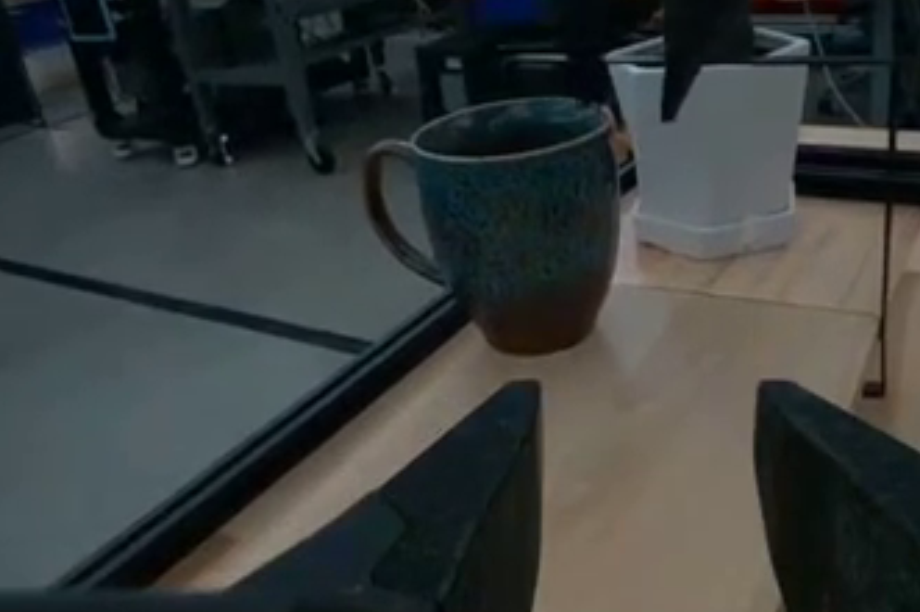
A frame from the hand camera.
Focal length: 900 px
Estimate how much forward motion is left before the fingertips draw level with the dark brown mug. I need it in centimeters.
About 29.5 centimeters.

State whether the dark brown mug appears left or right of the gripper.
Left.

